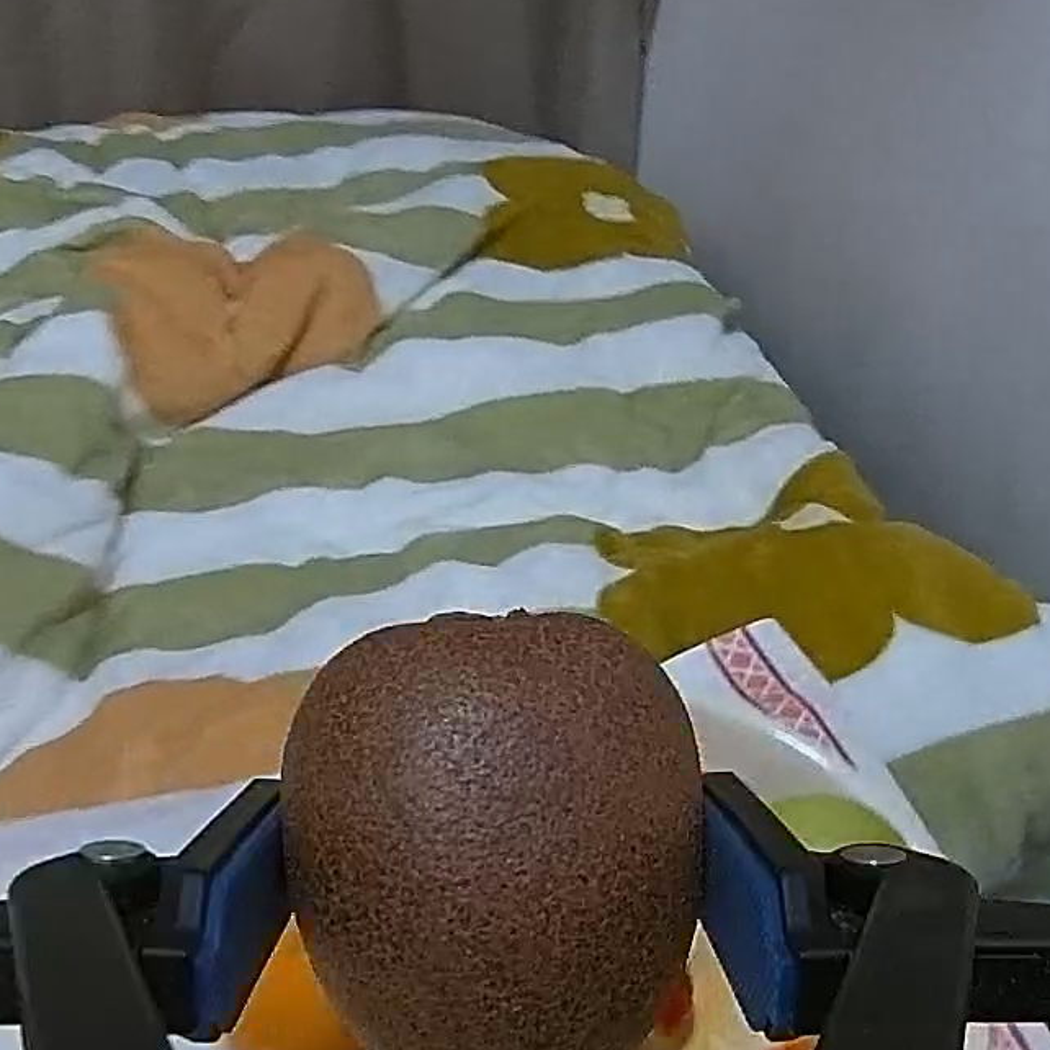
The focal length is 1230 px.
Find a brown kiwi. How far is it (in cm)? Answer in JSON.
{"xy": [493, 808], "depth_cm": 12.1}
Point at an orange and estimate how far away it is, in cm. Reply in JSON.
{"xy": [293, 1031], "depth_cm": 24.4}
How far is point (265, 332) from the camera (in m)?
0.864
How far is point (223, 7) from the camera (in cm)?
126.5
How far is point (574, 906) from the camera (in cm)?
12.0
